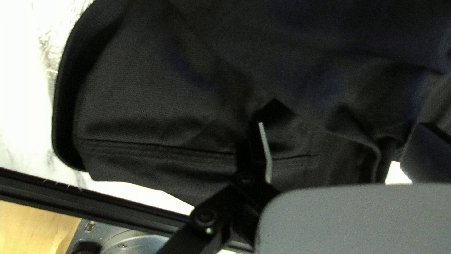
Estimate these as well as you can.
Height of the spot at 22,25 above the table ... 0 centimeters
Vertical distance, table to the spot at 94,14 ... 3 centimeters
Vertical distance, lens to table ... 15 centimeters
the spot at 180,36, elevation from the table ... 2 centimeters
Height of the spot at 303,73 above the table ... 3 centimeters
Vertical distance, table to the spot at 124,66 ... 3 centimeters
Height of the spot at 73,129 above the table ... 4 centimeters
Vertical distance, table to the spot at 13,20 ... 0 centimeters
